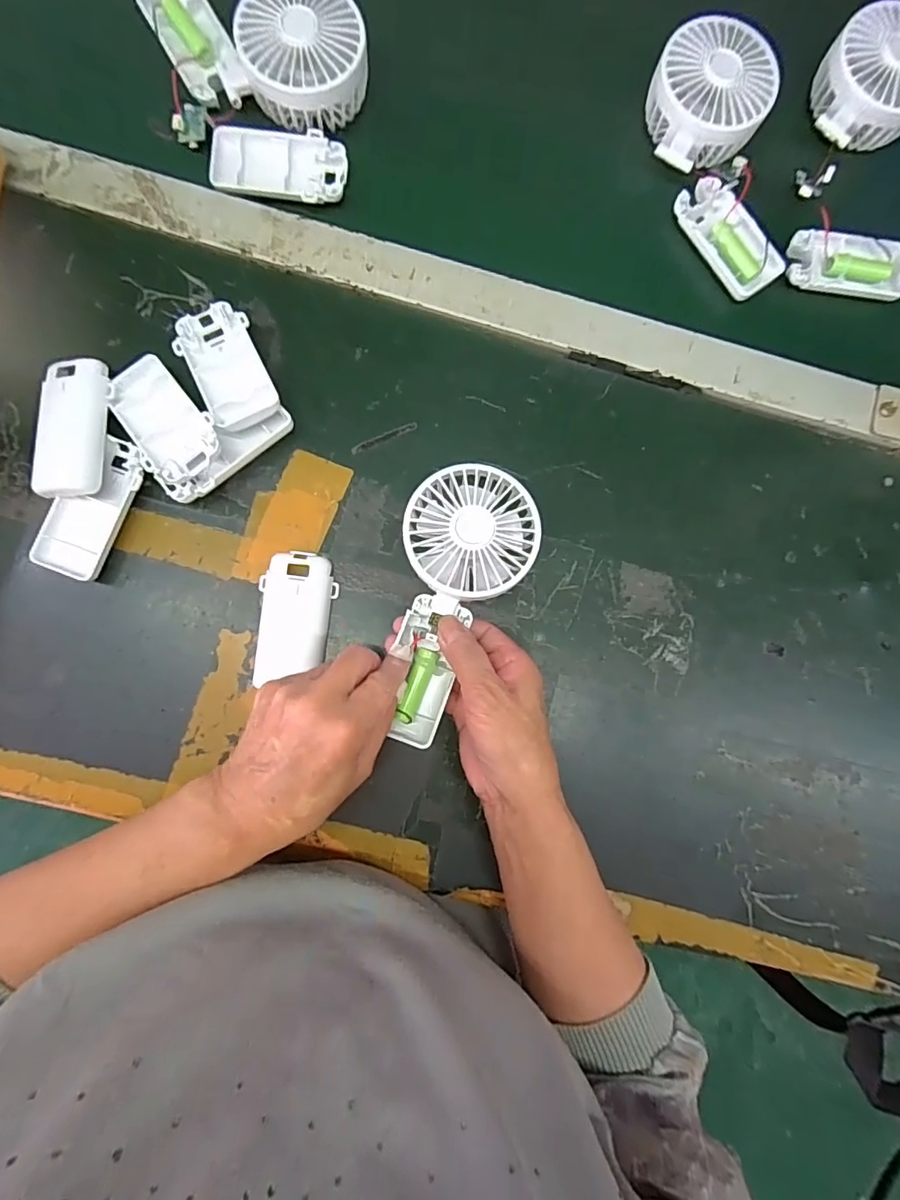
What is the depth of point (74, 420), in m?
0.339
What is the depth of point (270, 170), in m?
0.375
